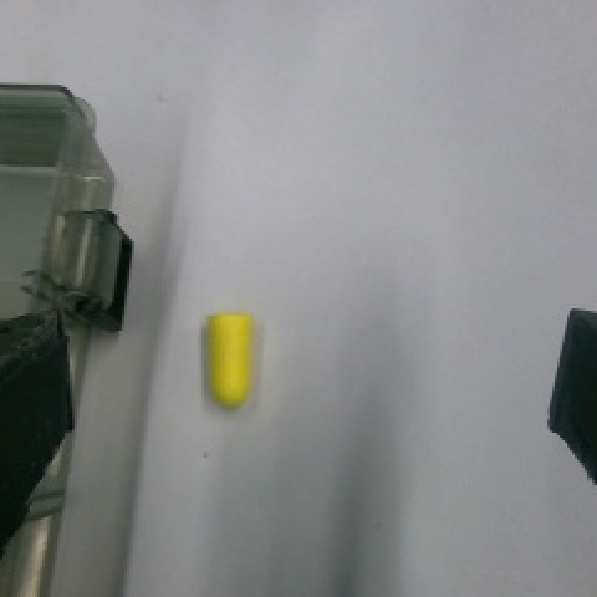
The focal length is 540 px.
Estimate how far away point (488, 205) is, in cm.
16.6
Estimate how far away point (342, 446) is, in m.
0.149
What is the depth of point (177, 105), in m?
0.177
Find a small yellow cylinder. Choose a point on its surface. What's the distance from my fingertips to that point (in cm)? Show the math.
Where the fingertips would meet: at (309, 334), depth ≈ 11.4 cm
Small yellow cylinder: at (230, 324), depth ≈ 14.5 cm
Ahead = object depth - fingertip depth = 14.5 - 11.4 = 3.1 cm
Right of the fingertips ≈ -1.9 cm
Down from the fingertips ≈ -0.1 cm
Total distance = √(ahead² + right² + down²) = √(3.1² + (-1.9)² + (-0.1)²) = 3.6 cm
